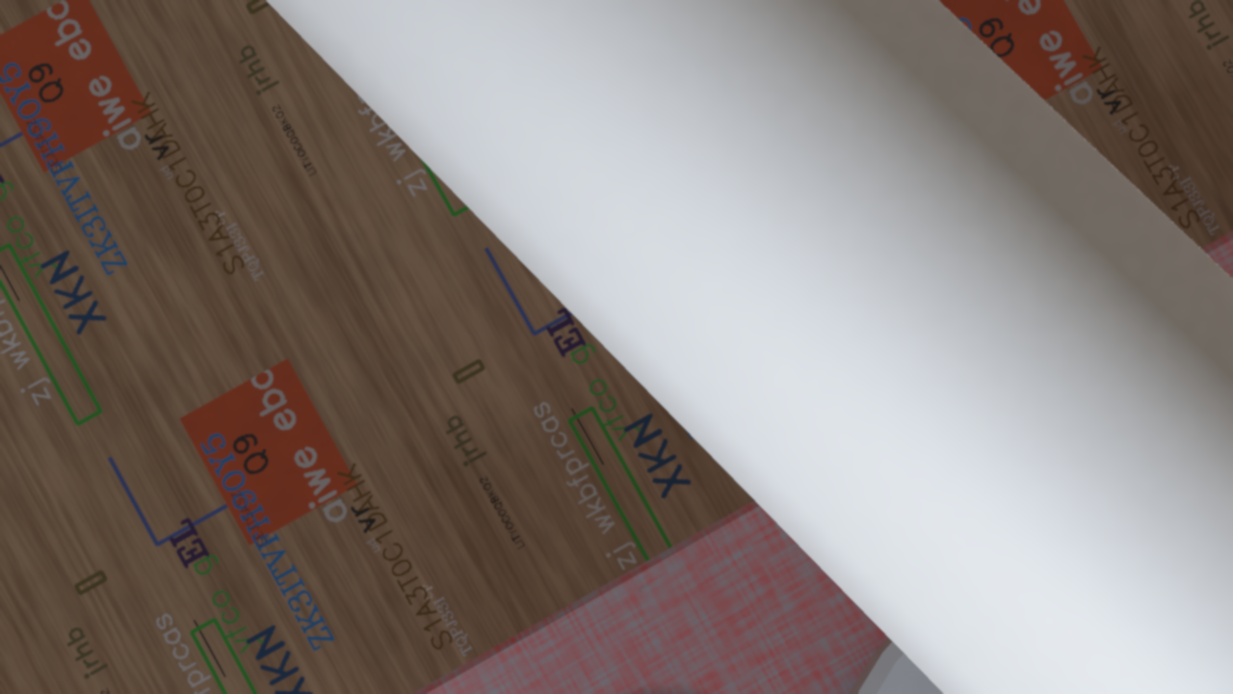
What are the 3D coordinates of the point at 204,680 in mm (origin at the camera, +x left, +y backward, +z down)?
(221, -1707, 179)

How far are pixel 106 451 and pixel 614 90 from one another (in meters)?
1.272

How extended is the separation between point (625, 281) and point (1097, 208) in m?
0.072

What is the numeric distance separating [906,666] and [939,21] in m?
0.368

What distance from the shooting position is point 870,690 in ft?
2.739

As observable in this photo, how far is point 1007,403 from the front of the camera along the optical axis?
46.0 centimetres

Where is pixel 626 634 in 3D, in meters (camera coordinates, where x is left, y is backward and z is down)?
(-0.003, -0.869, 0.078)

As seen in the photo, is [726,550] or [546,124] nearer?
[546,124]

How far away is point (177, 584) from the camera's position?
1712mm

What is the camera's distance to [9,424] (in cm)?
172.0

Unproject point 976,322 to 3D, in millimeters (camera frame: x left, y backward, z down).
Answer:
(-52, -463, -4)

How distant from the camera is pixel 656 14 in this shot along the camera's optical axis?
48.0 centimetres

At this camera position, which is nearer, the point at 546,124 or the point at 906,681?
the point at 546,124

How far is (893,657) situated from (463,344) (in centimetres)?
90.6

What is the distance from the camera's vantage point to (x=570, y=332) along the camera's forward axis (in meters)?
1.725

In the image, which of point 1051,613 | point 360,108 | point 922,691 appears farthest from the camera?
point 360,108

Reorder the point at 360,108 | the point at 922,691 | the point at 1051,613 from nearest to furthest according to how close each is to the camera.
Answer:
the point at 1051,613 → the point at 922,691 → the point at 360,108

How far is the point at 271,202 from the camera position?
1732 mm

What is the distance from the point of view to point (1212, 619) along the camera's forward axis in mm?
449

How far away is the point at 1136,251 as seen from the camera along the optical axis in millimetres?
472

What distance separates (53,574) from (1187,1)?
0.690 m

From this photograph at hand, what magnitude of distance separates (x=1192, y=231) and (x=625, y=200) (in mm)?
1289
